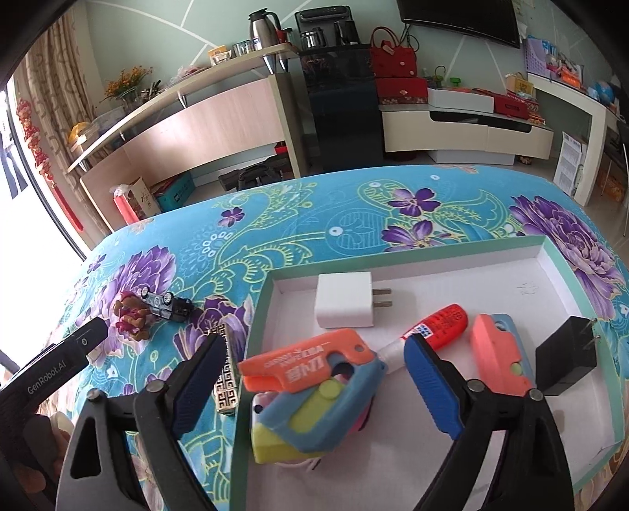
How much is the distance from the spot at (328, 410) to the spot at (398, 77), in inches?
Around 57.8 inches, point to point.
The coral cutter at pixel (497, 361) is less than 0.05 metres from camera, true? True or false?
false
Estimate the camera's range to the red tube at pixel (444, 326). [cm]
Somewhere near 14.5 centimetres.
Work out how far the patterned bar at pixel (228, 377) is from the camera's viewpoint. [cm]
Around 16.3 centimetres.
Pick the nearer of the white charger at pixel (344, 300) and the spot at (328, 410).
The closer one is the spot at (328, 410).
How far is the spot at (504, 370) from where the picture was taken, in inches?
Maybe 4.1 inches.
